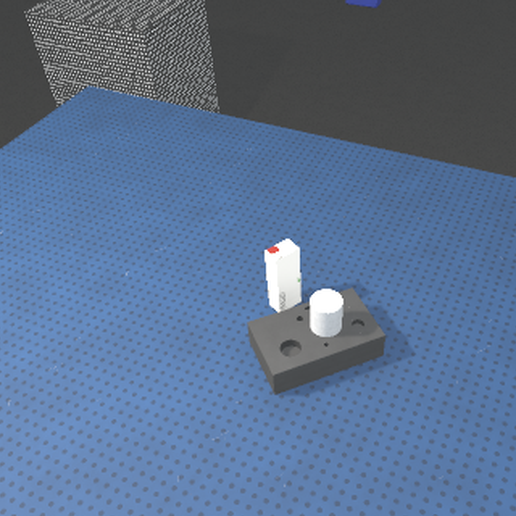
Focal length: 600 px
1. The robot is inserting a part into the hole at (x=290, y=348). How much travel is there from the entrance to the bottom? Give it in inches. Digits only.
0.5
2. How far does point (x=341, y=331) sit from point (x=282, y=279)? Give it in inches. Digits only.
4.1
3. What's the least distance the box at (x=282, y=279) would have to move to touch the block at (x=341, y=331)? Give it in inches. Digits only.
1.2
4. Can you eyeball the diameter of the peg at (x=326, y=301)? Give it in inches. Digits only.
1.5
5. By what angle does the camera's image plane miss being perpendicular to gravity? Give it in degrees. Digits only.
48
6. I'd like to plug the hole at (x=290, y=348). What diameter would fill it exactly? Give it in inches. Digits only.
1.0
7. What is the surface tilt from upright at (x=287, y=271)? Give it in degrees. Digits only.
0
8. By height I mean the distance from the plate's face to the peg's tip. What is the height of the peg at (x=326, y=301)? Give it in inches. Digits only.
1.7
